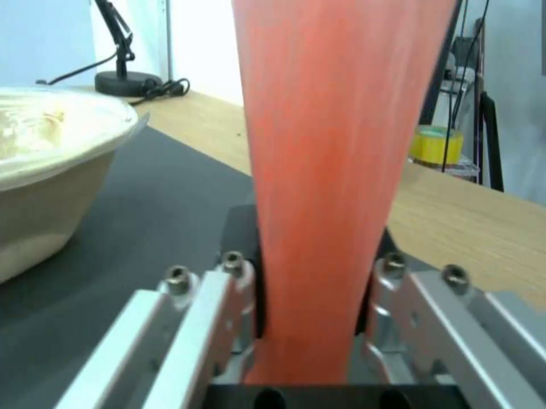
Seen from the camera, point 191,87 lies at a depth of 79.2cm.
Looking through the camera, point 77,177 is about 16.9cm away.
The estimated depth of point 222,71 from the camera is 70.9cm.
